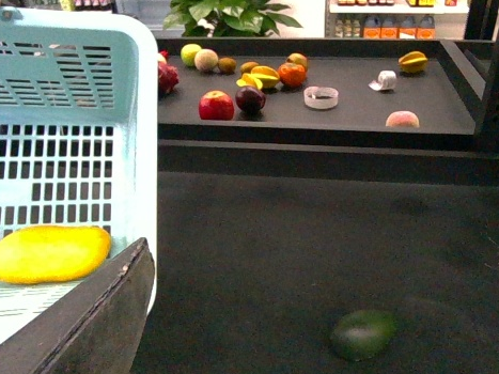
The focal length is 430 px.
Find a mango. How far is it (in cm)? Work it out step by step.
Position in the image: (45, 253)
Opposite edges: (49, 224), (49, 281)
Span in the image = 281 - 224 = 57 px
Physical span ≈ 6.2 cm
Depth = focal length * physical span / span in the image = 430 * 6.2 / 57 = 46.8 cm
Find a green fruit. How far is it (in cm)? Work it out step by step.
Position in the image: (363, 333)
Opposite edges: (330, 335), (392, 335)
Span in the image = 392 - 330 = 62 px
Physical span ≈ 7.8 cm
Depth = focal length * physical span / span in the image = 430 * 7.8 / 62 = 54.1 cm
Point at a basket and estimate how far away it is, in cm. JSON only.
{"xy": [48, 91], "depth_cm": 48.5}
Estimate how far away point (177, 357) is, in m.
0.547
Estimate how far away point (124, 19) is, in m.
0.397
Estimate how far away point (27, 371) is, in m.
0.060
